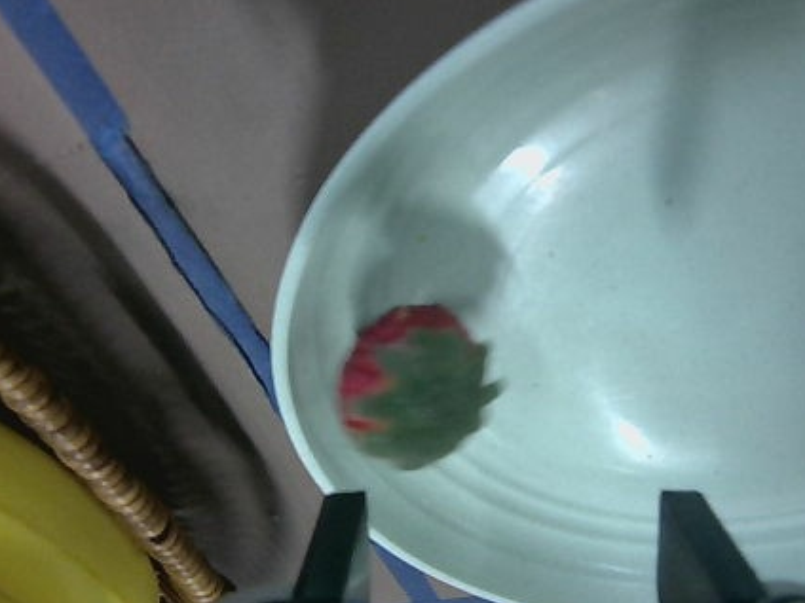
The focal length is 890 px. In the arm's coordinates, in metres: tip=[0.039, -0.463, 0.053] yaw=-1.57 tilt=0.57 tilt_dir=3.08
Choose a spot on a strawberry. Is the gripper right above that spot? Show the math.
Strawberry: at (412, 393)
Going straight down, the gripper lands at: (515, 339)
Offset right in the picture ≈ -0.022 m
Offset up in the picture ≈ -0.003 m
Picture right, in the arm's axes = (cos(yaw), sin(yaw)) = (cos(-1.57), sin(-1.57)) = (0.001, -1.000)
Picture up, in the arm's axes = (-sin(yaw), cos(yaw)) = (1.000, 0.001)
Move = offset right × picture right + offset up × picture up = -0.022 × (0.001, -1.000) + (-0.003) × (1.000, 0.001) = (-0.003, 0.022) m
New position = tip + move = (0.039, -0.463) + (-0.003, 0.022) = (0.036, -0.441) m
Distance to move = √((-0.003)² + 0.022²) = 0.022 m
Lined up (within 0.02 m)? 0.022 ≥ 0.02, so no
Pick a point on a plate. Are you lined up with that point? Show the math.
Plate: at (722, 186)
Going straight down, the gripper lands at: (515, 339)
Offset right in the picture ≈ 0.036 m
Offset up in the picture ≈ 0.041 m
Picture right, in the arm's axes = (cos(yaw), sin(yaw)) = (cos(-1.57), sin(-1.57)) = (0.001, -1.000)
Picture up, in the arm's axes = (-sin(yaw), cos(yaw)) = (1.000, 0.001)
Move = offset right × picture right + offset up × picture up = 0.036 × (0.001, -1.000) + 0.041 × (1.000, 0.001) = (0.041, -0.036) m
New position = tip + move = (0.039, -0.463) + (0.041, -0.036) = (0.080, -0.499) m
Distance to move = √(0.041² + (-0.036)²) = 0.055 m
Lined up (within 0.02 m)? 0.055 ≥ 0.02, so no
